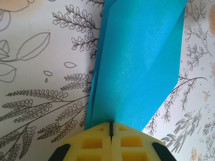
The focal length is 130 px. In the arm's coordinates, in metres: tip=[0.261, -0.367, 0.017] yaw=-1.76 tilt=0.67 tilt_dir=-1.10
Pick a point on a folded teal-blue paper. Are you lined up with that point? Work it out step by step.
Folded teal-blue paper: pixel (141, 67)
Going straight down, the gripper lands at: (109, 126)
Offset right in the image: about 0.021 m
Offset up in the image: about 0.043 m
Image right, in the arm's axes = (cos(yaw), sin(yaw)) = (cos(-1.76), sin(-1.76)) = (-0.188, -0.982)
Image up, in the arm's axes = (-sin(yaw), cos(yaw)) = (0.982, -0.188)
Move = offset right * image right + offset up * image up = 0.021 * (-0.188, -0.982) + 0.043 * (0.982, -0.188) = (0.038, -0.029) m
New position = tip + move = (0.261, -0.367) + (0.038, -0.029) = (0.299, -0.396) m
Length of the move = sqrt(0.038^2 + (-0.029)^2) = 0.048 m
Lined up (within 0.02 m)? 0.048 >= 0.02, so no
